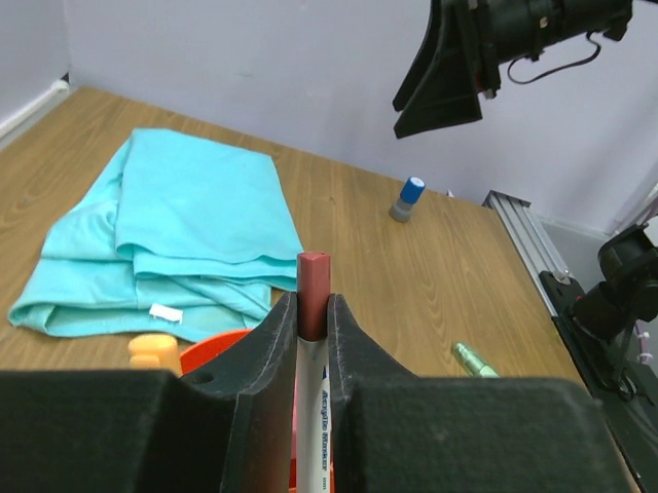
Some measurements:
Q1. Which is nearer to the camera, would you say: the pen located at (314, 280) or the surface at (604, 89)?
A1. pen located at (314, 280)

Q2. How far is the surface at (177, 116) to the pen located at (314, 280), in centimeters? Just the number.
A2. 57

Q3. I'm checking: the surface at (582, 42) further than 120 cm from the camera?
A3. nope

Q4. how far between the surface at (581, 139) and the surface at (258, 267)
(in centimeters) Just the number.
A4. 64

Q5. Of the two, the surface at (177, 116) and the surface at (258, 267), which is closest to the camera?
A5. surface at (258, 267)

